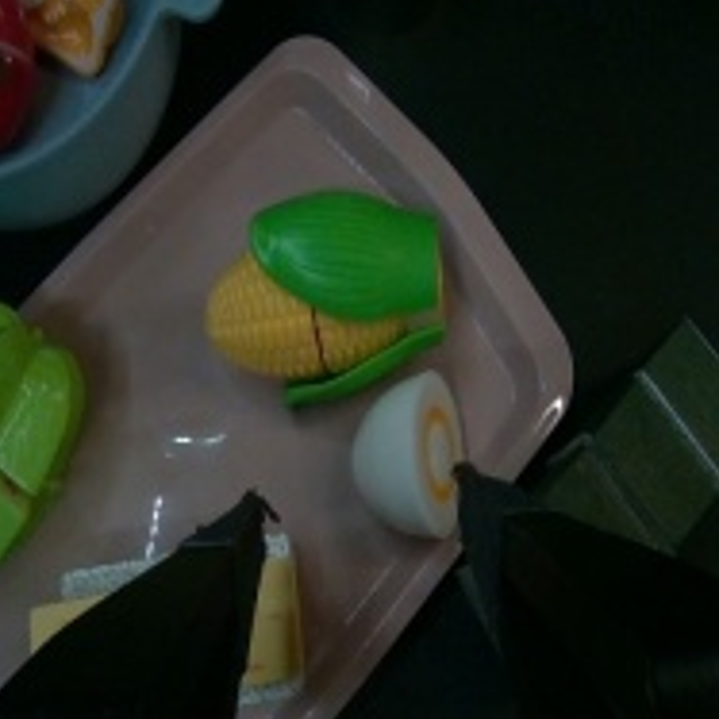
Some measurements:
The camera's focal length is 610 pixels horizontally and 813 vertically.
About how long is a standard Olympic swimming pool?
50 metres
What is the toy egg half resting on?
It is resting on a smooth, shallow tray.
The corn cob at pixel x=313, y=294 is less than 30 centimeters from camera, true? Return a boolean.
True
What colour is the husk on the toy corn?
Green
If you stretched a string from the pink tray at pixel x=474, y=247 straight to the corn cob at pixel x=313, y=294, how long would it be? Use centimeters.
6.3 centimeters.
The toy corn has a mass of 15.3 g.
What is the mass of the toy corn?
15.3 g
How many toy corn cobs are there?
One
